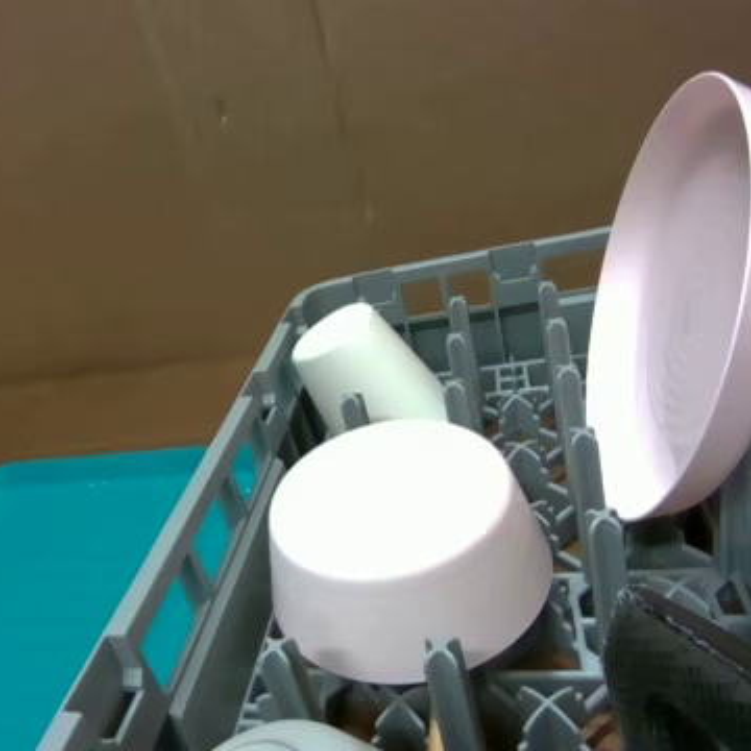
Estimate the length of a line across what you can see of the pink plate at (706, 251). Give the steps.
True size ≈ 15.1 cm
Edge pixels: (659, 514), (738, 81)
Apparent size = sqrt((738 - 659)^2 + (514 - 81)^2) = 440 px
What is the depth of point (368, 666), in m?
0.241
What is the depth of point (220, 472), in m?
0.313
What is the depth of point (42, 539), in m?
0.482
